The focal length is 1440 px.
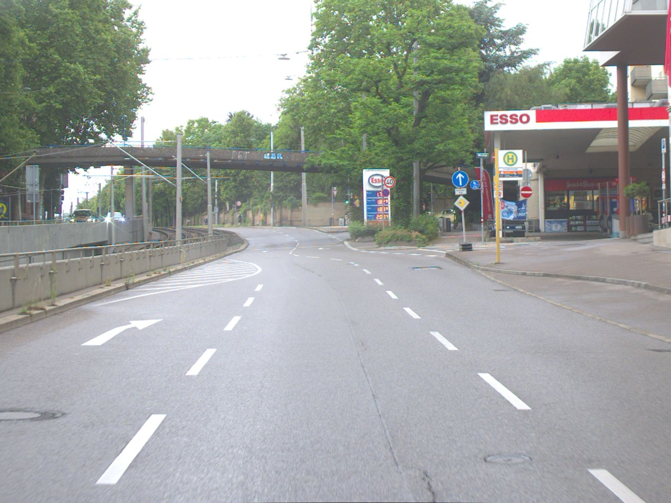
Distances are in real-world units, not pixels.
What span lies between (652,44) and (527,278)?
15875mm

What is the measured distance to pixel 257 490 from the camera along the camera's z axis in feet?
27.2

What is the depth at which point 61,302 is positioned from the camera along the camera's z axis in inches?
961

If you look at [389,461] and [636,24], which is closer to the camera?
[389,461]

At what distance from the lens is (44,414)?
11.5 metres

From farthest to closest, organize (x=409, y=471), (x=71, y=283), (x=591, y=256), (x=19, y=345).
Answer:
1. (x=591, y=256)
2. (x=71, y=283)
3. (x=19, y=345)
4. (x=409, y=471)

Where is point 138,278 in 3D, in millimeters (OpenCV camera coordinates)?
(-4544, 627, 33247)

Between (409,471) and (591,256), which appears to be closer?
(409,471)

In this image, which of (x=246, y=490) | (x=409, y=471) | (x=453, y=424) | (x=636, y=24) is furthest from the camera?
(x=636, y=24)

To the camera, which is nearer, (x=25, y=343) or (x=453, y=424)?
(x=453, y=424)

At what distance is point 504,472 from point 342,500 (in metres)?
1.38

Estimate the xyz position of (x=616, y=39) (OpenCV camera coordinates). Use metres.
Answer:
(9.46, -7.10, 48.26)

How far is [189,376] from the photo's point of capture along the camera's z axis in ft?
47.9

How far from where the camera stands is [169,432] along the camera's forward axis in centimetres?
1070

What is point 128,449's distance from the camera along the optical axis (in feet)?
32.7

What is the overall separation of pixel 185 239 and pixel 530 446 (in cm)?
4057

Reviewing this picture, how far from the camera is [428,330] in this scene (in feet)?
68.9

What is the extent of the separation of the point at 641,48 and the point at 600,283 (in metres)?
18.7

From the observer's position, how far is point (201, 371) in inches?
589

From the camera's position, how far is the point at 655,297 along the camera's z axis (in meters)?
28.5

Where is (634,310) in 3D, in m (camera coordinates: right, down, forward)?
(5.30, 1.04, 25.41)

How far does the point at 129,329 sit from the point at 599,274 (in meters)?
17.7

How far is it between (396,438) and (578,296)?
1986 cm
